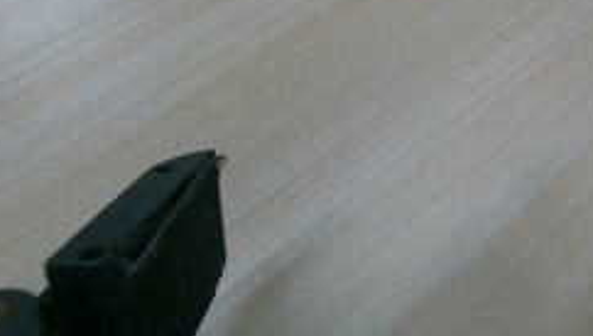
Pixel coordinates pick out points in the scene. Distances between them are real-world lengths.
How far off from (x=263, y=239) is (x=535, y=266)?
6.2 cm

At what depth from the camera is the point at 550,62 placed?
5.43 inches

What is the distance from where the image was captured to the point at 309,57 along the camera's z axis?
14.8cm

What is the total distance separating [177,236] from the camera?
81mm

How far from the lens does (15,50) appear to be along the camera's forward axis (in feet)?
0.523

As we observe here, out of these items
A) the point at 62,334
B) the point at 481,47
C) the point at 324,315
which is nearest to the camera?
the point at 62,334

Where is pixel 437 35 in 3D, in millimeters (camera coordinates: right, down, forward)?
(40, -38, 147)

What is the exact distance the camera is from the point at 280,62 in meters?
0.148

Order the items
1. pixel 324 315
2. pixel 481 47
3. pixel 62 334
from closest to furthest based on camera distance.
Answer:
pixel 62 334 → pixel 324 315 → pixel 481 47

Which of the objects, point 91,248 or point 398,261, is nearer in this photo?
point 91,248

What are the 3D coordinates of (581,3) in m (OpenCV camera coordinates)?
(0.086, -0.049, 0.146)

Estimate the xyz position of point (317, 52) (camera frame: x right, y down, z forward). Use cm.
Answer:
(0.6, -3.2, 14.8)

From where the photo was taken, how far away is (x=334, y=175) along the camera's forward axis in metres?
0.130

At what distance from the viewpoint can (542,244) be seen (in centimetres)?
11.6

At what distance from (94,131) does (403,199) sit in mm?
80

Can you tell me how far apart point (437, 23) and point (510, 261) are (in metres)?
0.072

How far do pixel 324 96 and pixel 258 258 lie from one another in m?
0.046

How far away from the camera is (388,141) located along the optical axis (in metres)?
0.132

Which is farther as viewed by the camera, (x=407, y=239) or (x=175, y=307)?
(x=407, y=239)

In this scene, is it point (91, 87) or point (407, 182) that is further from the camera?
point (91, 87)

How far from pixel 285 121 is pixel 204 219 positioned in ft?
0.176

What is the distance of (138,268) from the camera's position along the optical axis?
0.070 metres

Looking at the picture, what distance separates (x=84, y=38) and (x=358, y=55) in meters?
0.078
